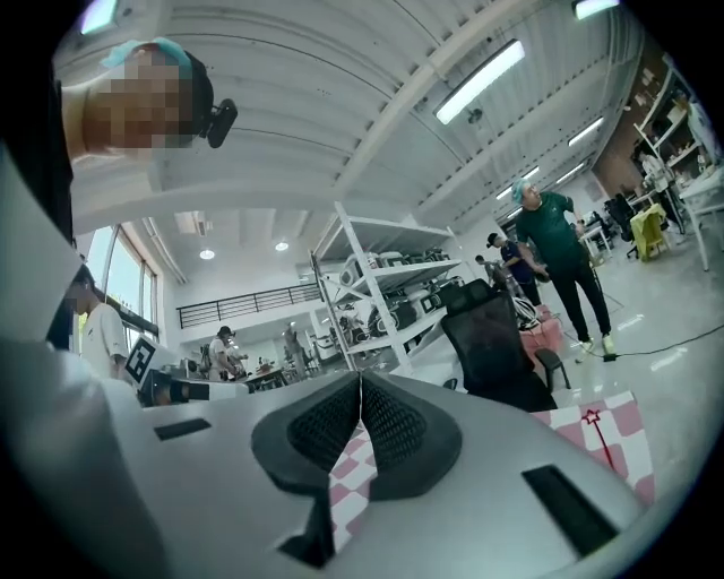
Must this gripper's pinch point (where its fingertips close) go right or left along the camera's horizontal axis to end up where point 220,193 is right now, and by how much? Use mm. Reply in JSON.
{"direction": "left", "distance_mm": 1373}

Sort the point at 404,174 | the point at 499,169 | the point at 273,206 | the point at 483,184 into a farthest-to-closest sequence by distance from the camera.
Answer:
the point at 483,184
the point at 499,169
the point at 404,174
the point at 273,206

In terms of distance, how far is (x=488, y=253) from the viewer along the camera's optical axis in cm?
460.3

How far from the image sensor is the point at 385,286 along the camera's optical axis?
165.8cm

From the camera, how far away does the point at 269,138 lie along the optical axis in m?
1.151

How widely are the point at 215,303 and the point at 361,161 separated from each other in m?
6.849

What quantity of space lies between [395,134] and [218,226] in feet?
17.397

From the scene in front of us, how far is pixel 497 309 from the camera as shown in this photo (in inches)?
37.33

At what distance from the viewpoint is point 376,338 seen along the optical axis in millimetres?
1372

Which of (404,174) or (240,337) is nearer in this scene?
(404,174)

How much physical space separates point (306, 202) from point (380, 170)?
3.675 feet

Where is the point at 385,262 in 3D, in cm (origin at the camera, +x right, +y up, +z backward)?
(20.4, 21.2, -144.0)

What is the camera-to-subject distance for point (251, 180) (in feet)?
4.794

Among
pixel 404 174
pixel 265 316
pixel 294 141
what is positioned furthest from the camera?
pixel 265 316

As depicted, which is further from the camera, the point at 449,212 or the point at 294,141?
the point at 449,212

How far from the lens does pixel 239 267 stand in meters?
5.923

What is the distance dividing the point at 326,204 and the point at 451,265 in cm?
174.4

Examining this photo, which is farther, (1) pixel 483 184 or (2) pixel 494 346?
(1) pixel 483 184

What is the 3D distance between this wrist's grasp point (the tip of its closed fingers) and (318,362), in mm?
7026

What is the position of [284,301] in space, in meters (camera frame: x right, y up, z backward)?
(-3.264, -0.585, -6.870)

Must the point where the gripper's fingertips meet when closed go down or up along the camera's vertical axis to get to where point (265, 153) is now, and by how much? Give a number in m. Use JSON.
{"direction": "up", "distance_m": 1.359}

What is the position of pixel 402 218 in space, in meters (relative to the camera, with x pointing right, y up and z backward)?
(0.795, 1.343, -3.142)

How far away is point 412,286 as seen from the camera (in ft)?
7.570

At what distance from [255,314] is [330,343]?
3223 millimetres

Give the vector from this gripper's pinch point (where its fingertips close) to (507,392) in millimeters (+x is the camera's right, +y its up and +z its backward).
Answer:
(845, -553, -598)

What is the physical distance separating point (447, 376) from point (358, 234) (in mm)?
1257

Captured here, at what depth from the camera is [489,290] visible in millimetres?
1000
